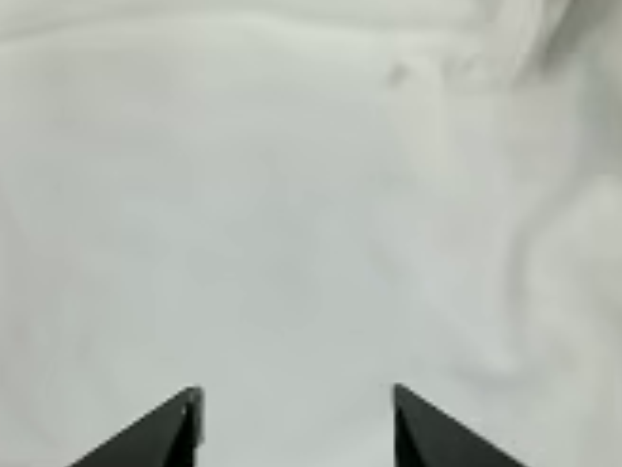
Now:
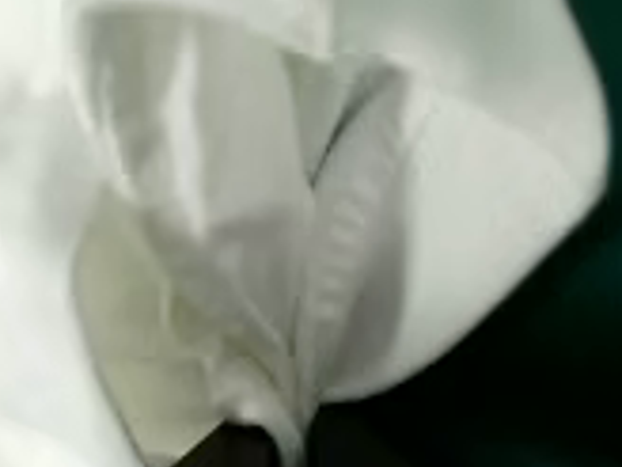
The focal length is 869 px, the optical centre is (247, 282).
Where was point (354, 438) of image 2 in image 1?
on the gripper
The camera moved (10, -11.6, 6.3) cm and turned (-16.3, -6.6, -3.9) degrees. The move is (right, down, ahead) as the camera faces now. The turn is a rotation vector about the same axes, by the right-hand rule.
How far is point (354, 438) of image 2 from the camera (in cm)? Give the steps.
Match in image 1: it moves with the camera, so can't triangulate
Depth ≈ 13.5 cm
